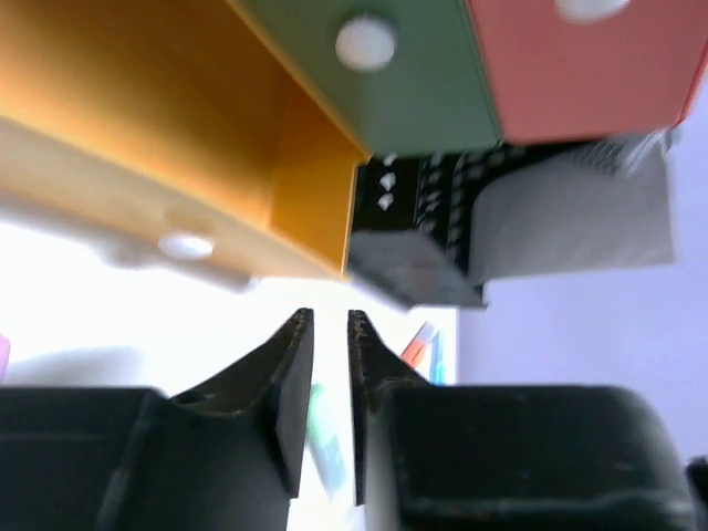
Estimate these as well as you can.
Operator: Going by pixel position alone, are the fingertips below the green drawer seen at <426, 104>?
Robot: Yes.
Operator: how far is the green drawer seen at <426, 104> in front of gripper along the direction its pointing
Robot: 4.0 inches.
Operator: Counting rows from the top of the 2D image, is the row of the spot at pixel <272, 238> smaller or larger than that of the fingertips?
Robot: Smaller.
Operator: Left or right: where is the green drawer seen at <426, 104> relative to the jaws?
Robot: Right.
